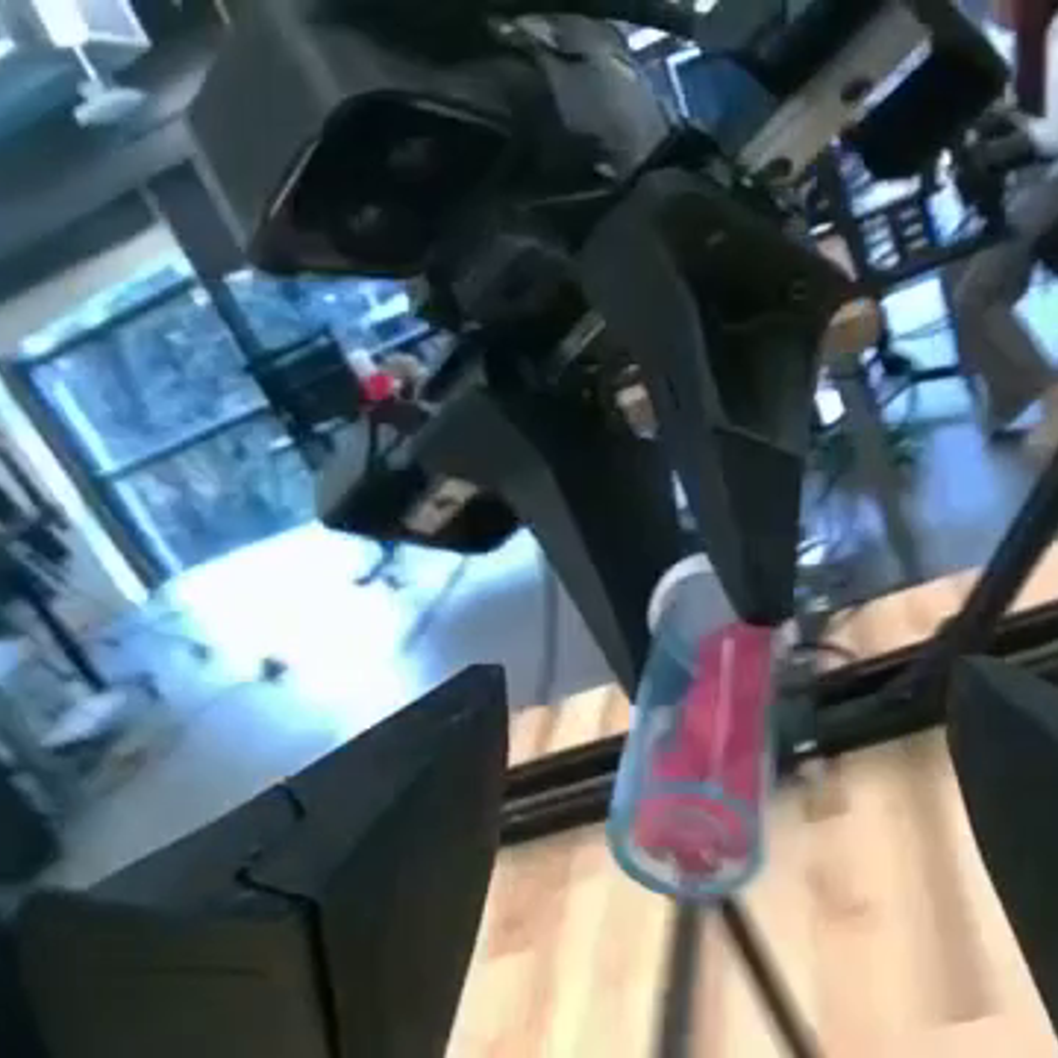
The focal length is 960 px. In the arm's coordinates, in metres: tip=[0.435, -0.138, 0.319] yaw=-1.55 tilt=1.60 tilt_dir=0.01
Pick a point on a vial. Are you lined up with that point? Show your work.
Vial: at (697, 747)
Going straight down, the gripper lands: below the image
Gap right in the image ≈ -0.009 m
Gap up in the image ≈ 0.021 m
Image right, in the arm's axes = (cos(yaw), sin(yaw)) = (cos(-1.55), sin(-1.55)) = (0.021, -1.000)
Image up, in the arm's axes = (-sin(yaw), cos(yaw)) = (1.000, 0.021)
Move = gap right × image right + gap up × image up = -0.009 × (0.021, -1.000) + 0.021 × (1.000, 0.021) = (0.021, 0.009) m
Target = tip + move = (0.435, -0.138) + (0.021, 0.009) = (0.456, -0.129) m
Distance to move = √(0.021² + 0.009²) = 0.023 m
Lined up (within 0.02 m)? 0.023 ≥ 0.02, so no
